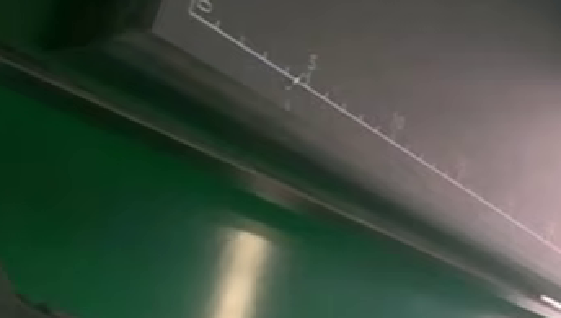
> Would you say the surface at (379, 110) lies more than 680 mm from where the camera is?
no
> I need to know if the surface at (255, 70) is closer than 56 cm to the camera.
yes
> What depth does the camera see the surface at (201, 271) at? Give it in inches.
13
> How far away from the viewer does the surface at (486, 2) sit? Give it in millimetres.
327
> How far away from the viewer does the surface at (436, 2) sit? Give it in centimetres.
30
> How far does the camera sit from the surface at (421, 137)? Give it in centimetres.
30
